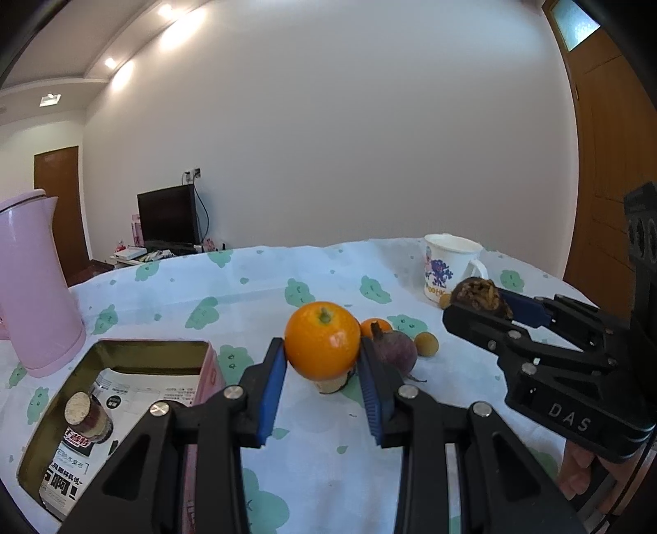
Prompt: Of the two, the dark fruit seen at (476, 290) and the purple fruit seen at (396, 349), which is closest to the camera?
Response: dark fruit

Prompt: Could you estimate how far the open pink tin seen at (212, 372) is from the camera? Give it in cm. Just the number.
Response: 18.1

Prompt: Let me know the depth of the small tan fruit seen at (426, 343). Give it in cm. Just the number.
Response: 25.0

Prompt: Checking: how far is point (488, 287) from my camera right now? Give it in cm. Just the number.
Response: 13.0

